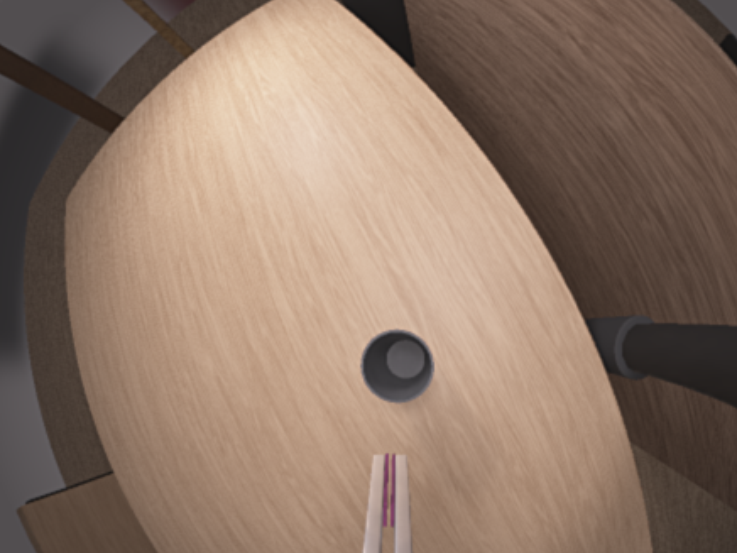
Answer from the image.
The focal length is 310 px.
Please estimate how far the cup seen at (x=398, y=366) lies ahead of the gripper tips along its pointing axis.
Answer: Looks like 30.0 cm.
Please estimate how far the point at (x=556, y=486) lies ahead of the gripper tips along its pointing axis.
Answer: Looks like 23.2 cm.
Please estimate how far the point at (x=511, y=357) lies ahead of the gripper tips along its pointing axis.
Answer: Looks like 28.3 cm.
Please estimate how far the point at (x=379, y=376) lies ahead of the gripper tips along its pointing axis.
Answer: Looks like 26.2 cm.
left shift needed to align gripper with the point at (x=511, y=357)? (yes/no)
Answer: no
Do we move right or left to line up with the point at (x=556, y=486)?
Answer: Hmm, right.
